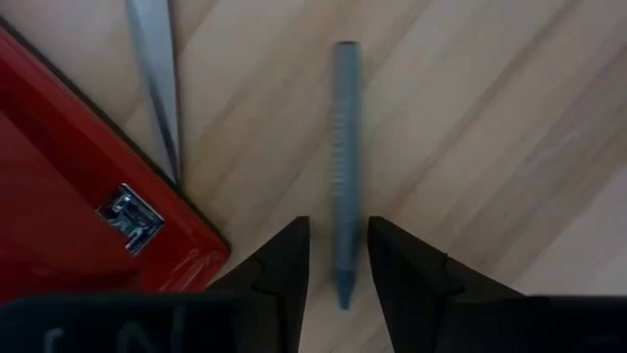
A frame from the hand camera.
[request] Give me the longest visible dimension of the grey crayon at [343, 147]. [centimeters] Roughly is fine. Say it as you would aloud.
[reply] Nine centimetres.
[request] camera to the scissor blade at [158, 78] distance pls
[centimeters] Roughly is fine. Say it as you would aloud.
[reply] Ten centimetres.
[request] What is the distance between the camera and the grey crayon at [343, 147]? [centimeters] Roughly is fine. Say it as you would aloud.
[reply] Eleven centimetres.
